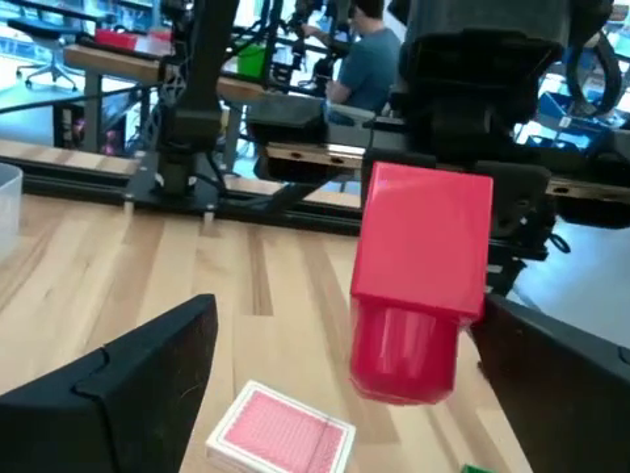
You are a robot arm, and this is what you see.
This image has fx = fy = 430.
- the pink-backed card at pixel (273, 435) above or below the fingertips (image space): below
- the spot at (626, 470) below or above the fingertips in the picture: below
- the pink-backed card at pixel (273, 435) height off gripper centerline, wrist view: down: 17.6 centimeters
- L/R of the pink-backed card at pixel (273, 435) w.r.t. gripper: left
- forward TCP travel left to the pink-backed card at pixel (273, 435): 13.7 centimeters
